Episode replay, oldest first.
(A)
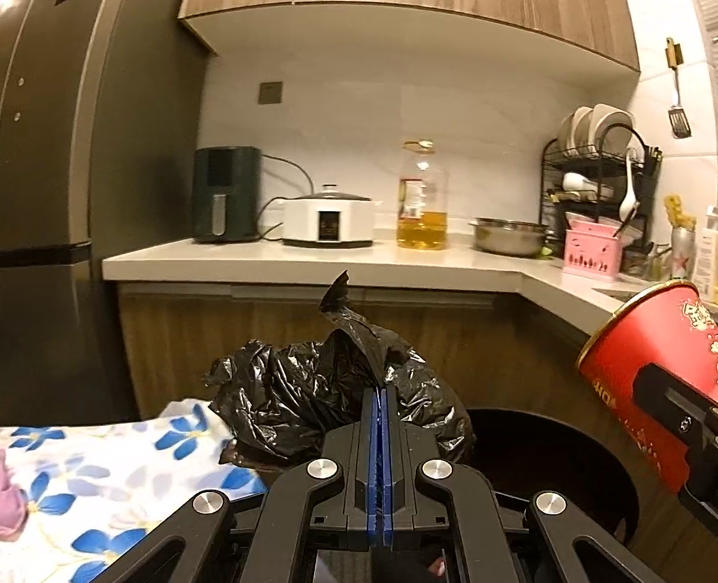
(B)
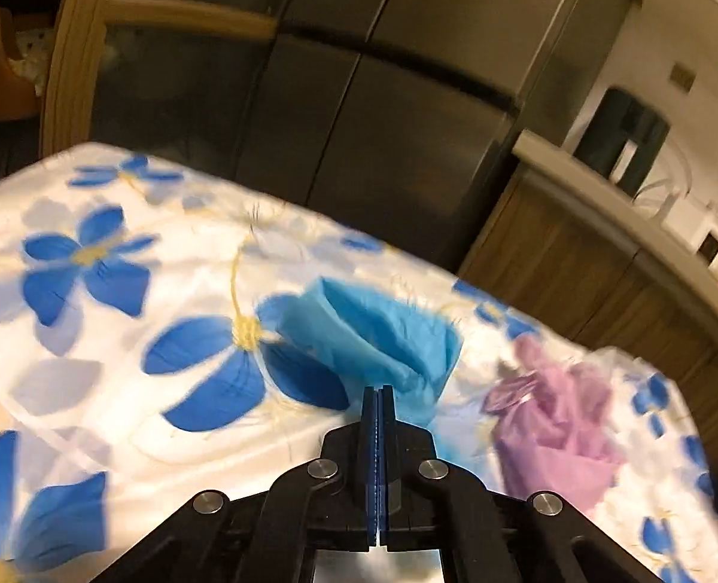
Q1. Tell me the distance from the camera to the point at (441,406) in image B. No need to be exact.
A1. Around 18 cm

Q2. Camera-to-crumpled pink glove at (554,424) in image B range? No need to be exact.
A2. Around 16 cm

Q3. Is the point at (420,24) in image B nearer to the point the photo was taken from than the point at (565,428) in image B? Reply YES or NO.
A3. NO

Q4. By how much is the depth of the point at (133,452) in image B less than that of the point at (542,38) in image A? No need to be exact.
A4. 74 cm

